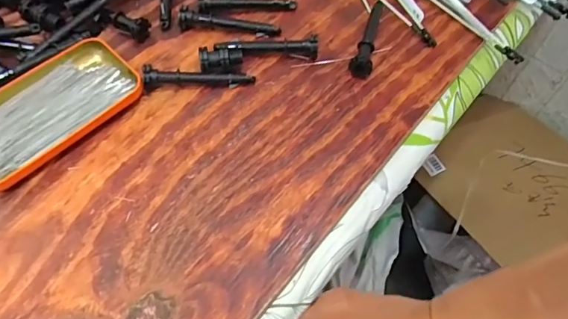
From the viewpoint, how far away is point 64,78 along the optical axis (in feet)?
1.36

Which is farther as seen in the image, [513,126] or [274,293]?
[513,126]

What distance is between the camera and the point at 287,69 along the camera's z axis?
0.43 metres

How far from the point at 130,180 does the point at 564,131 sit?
3.333ft

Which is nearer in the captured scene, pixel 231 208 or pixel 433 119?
pixel 231 208

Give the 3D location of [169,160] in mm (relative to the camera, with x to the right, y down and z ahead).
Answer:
(-93, 1, 384)

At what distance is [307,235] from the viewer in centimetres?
35.3

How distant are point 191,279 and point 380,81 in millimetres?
240

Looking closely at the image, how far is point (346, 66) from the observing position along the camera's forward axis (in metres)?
0.44

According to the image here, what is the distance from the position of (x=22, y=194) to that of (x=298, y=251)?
8.57 inches

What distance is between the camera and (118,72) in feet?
1.38

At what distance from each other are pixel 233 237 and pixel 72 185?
135 mm

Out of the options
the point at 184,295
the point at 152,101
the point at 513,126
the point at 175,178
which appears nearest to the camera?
the point at 184,295

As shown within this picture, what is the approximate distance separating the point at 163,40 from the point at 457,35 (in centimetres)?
29.1

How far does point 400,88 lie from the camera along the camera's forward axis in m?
0.43

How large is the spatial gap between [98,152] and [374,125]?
232mm

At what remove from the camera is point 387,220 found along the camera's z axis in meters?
0.91

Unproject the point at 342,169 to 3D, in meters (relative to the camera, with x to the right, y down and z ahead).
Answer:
(0.048, 0.009, 0.383)

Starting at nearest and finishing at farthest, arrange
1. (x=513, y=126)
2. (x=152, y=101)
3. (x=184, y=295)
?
(x=184, y=295) → (x=152, y=101) → (x=513, y=126)

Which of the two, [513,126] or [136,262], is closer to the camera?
[136,262]

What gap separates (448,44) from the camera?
1.500 ft

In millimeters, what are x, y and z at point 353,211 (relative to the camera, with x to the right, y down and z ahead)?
(57, 43, 382)

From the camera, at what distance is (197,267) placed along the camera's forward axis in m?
0.34
